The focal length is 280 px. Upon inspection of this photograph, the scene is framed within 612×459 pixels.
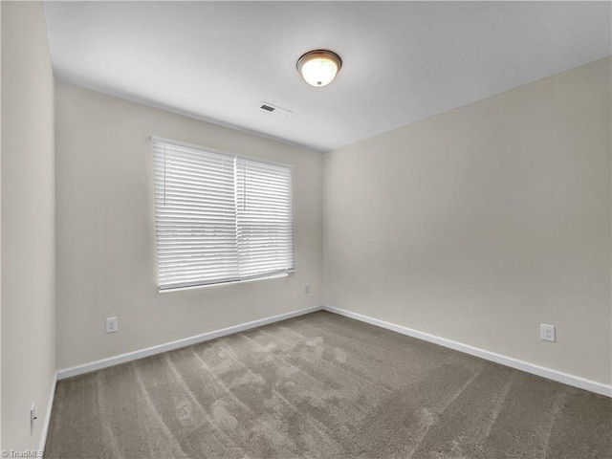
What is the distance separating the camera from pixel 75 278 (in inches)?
89.9

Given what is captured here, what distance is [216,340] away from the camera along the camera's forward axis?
301cm

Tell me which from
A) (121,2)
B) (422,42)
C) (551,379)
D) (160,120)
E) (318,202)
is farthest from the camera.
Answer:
(318,202)

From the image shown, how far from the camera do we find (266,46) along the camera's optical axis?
1.87m

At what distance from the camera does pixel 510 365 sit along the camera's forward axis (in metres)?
2.42

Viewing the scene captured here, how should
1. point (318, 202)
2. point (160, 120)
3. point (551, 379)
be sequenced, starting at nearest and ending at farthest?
point (551, 379)
point (160, 120)
point (318, 202)

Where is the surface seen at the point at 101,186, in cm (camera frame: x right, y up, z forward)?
(-179, 37, 242)

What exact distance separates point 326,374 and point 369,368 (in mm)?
396

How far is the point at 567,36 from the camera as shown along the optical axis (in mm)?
1792

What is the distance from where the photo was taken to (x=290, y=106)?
2.74 meters

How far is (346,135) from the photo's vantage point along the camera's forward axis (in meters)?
3.53

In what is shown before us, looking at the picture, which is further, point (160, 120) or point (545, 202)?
point (160, 120)

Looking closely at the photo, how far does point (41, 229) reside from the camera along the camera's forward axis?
1599 millimetres

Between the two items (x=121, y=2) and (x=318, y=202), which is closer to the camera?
(x=121, y=2)

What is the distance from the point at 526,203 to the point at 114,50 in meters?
3.37

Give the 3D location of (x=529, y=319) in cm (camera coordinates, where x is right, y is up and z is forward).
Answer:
(189, -76, 233)

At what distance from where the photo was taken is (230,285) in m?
3.23

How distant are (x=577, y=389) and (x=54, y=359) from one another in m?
3.94

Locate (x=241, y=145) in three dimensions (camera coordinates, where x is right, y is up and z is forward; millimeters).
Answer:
(-780, 1011, 3334)

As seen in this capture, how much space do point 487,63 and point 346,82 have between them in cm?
104

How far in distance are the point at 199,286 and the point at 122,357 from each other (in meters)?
0.88

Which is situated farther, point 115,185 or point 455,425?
point 115,185

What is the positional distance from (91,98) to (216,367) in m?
2.58
